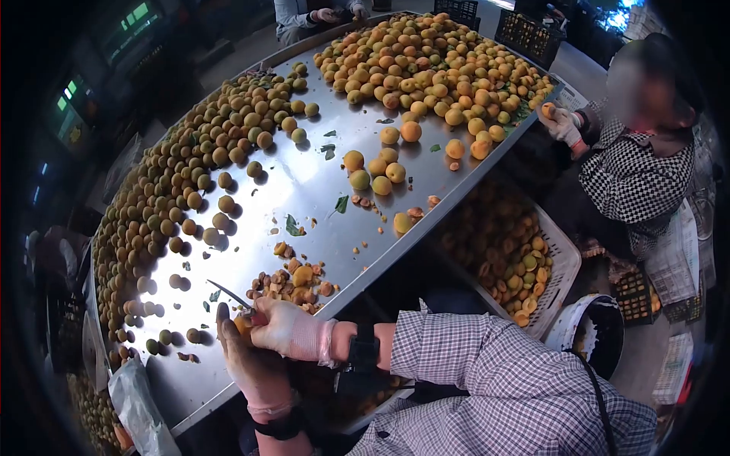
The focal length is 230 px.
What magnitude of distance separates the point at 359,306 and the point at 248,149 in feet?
1.781

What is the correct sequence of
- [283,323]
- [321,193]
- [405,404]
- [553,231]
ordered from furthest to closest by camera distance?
[553,231] → [321,193] → [405,404] → [283,323]

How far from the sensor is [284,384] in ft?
0.829

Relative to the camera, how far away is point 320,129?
588 millimetres

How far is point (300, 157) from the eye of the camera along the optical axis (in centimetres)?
55.9

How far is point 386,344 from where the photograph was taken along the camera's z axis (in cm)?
26.1

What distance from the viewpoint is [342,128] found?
58.8 centimetres

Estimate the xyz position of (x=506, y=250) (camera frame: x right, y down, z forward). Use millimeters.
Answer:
(373, 40, 591)

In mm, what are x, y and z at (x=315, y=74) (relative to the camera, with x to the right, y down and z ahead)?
(-229, -616, 718)

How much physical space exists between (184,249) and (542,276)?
108.1 centimetres

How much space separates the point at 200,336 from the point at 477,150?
0.799 metres

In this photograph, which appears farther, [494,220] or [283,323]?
[494,220]

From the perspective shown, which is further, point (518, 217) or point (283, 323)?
point (518, 217)

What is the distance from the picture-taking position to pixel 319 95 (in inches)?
26.26

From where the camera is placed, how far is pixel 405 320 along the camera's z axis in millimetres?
287

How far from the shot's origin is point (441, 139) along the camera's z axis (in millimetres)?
574

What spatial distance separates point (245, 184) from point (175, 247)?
0.272 meters

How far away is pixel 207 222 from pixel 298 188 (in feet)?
0.993

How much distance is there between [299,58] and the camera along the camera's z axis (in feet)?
2.545

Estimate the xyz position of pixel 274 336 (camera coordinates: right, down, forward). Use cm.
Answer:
(-12.3, 12.2, 24.8)

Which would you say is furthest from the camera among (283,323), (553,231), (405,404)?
(553,231)

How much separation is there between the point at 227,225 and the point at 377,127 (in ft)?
1.538
